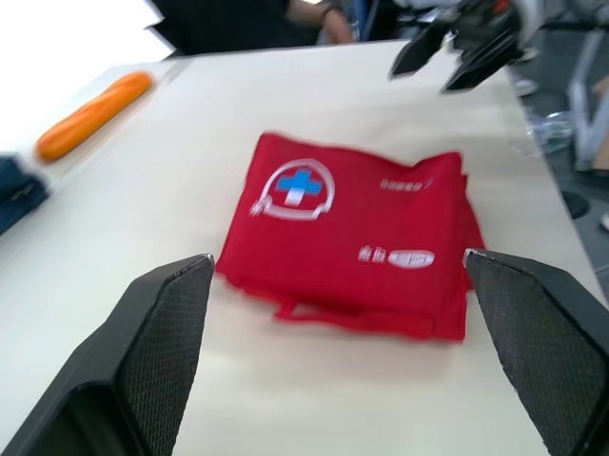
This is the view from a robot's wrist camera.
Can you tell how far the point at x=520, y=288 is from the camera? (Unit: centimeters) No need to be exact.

It's roughly 8 cm from the lens.

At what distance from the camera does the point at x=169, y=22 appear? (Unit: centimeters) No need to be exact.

91 cm from the camera.

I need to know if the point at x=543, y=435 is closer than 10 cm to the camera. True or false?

True

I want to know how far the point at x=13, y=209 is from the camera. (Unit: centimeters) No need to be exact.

Depth: 41 cm.

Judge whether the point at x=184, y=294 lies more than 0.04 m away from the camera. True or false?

True

